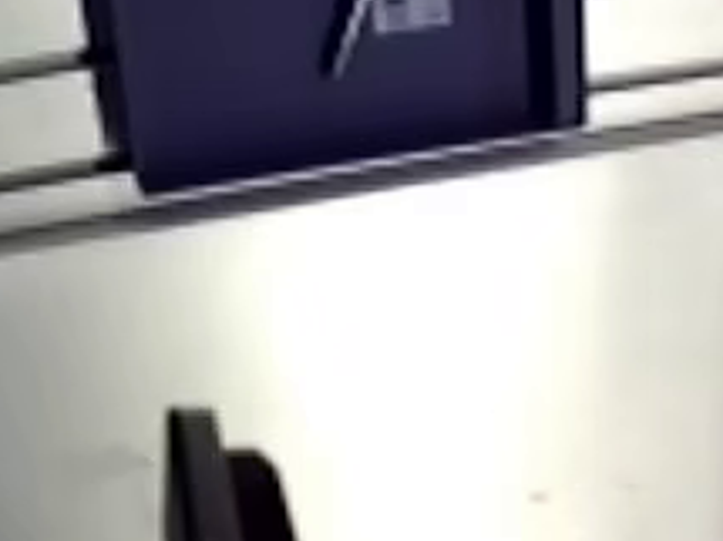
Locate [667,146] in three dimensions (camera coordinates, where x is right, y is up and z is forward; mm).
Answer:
(154, 61, 628)

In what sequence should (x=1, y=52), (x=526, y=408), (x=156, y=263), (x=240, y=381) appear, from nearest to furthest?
(x=1, y=52) < (x=156, y=263) < (x=240, y=381) < (x=526, y=408)

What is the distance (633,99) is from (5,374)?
0.333m

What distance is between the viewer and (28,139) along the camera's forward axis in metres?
0.553

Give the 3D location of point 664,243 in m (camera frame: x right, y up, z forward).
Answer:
(0.156, 0.014, 0.649)

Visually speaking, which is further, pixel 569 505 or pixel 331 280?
pixel 569 505

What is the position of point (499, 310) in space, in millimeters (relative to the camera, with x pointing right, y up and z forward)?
(68, -20, 638)

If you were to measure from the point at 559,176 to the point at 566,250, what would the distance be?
0.039 meters

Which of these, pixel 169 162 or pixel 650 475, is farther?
pixel 650 475

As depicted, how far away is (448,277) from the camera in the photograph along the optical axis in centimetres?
62.3

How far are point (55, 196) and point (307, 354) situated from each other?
5.64 inches

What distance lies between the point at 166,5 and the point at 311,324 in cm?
16.8

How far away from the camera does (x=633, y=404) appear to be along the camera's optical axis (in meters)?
0.684

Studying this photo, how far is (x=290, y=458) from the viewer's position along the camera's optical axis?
2.091 ft

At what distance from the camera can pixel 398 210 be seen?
60.3 centimetres

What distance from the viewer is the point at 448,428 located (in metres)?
0.657

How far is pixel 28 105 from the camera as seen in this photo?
21.56 inches

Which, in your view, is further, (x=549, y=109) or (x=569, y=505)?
(x=569, y=505)

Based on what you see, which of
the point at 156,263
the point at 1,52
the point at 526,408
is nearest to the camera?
the point at 1,52

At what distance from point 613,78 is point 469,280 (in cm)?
12.2

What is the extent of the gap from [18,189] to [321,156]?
5.41 inches

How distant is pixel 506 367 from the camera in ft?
2.140

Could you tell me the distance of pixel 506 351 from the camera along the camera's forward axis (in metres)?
0.649
